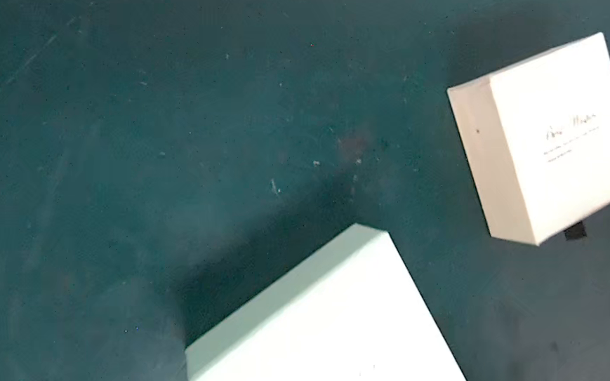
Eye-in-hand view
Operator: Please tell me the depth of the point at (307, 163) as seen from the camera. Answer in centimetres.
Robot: around 22.0 cm
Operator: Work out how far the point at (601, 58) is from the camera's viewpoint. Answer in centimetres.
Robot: around 22.0 cm
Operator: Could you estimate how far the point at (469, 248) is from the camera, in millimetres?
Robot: around 242 mm
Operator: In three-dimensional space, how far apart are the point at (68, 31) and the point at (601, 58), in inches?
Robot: around 9.6 in
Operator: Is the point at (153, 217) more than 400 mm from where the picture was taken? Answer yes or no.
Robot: no
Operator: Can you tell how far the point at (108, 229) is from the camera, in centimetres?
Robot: around 20.1 cm
